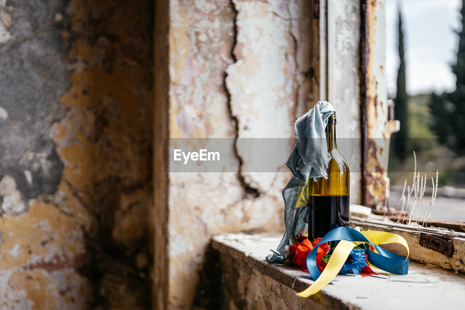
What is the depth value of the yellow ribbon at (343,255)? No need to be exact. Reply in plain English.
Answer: Measured from the camera, the yellow ribbon at (343,255) is 759 millimeters away.
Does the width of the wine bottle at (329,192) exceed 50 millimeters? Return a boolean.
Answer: True
